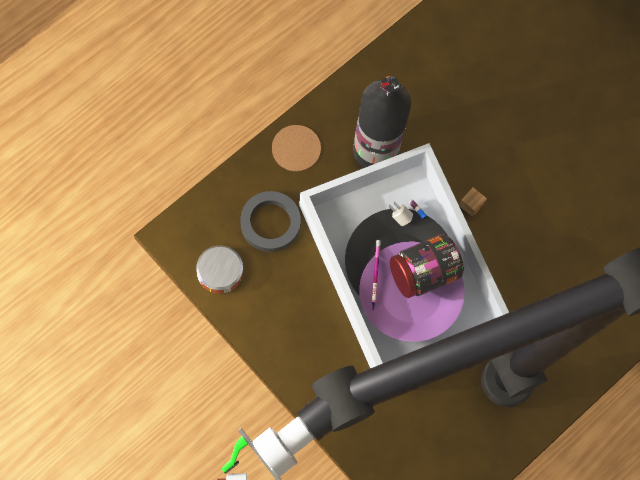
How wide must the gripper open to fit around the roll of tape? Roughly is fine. It's about 0.1 meters across.
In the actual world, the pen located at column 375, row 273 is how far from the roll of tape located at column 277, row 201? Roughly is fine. About 0.2 meters.
